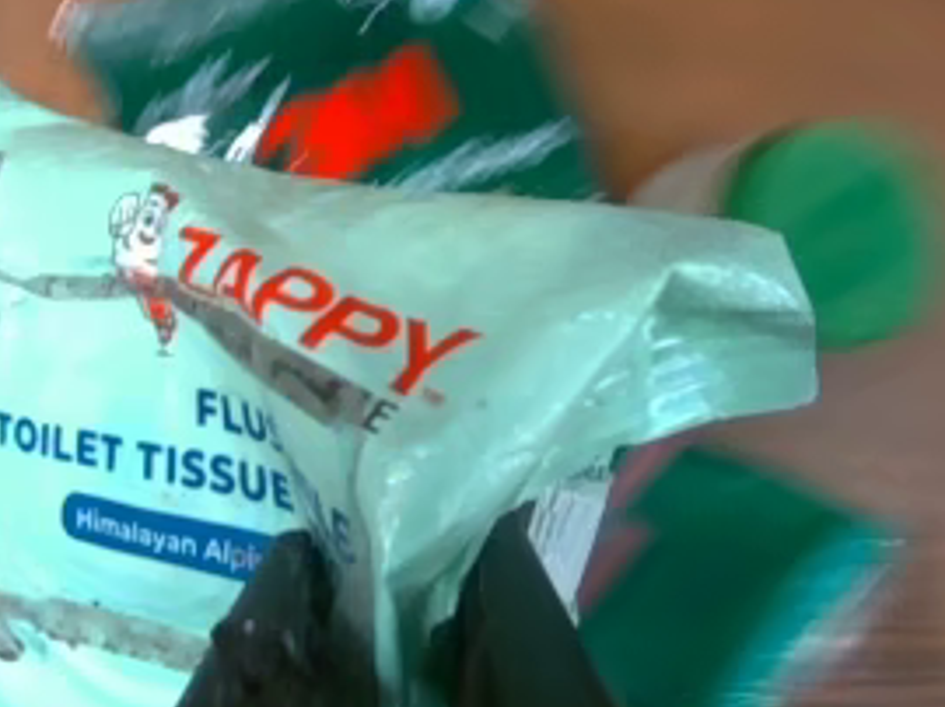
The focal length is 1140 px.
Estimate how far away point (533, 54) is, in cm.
38.8
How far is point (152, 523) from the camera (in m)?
0.11
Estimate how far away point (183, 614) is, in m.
0.11
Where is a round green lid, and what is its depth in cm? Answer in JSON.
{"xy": [827, 183], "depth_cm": 32.9}
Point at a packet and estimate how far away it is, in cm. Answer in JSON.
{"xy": [159, 432], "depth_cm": 11.3}
